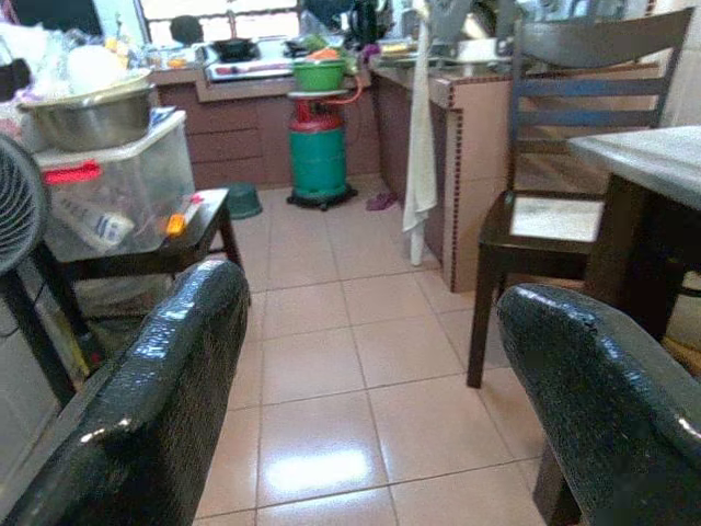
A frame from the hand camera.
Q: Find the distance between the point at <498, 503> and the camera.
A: 92.3 centimeters or so.
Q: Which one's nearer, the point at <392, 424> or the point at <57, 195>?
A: Looks like the point at <57, 195>.
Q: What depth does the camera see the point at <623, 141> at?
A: Roughly 53.9 centimeters.
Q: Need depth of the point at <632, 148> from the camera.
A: It's 51.2 centimeters away.
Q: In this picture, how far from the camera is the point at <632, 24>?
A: Maybe 104.1 centimeters.
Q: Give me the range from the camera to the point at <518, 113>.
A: About 120.2 centimeters from the camera.
